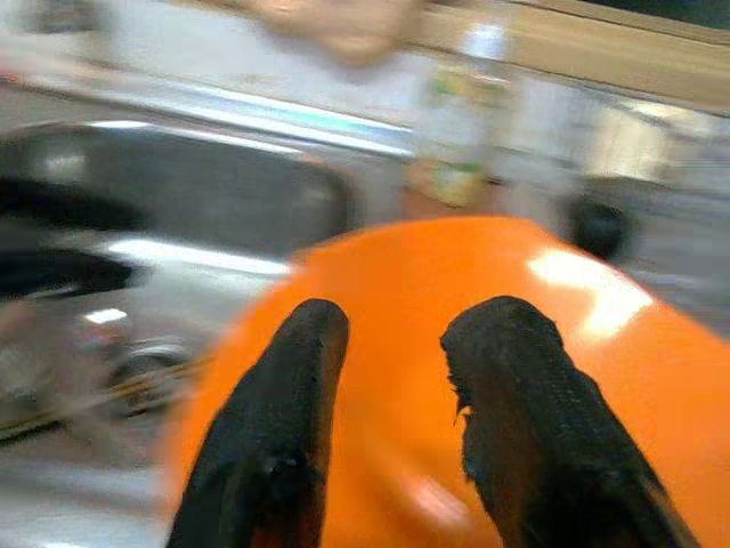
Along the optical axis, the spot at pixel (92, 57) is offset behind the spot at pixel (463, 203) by 10.2 cm.
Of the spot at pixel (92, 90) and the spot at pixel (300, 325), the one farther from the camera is the spot at pixel (92, 90).
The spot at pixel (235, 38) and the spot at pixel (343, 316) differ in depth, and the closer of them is the spot at pixel (343, 316).
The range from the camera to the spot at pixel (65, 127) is 45.4 cm.
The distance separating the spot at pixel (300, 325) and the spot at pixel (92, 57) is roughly 60.9 cm.
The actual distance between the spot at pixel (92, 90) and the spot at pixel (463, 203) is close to 43.6 cm.
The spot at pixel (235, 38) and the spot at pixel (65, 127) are 20.3 cm apart.
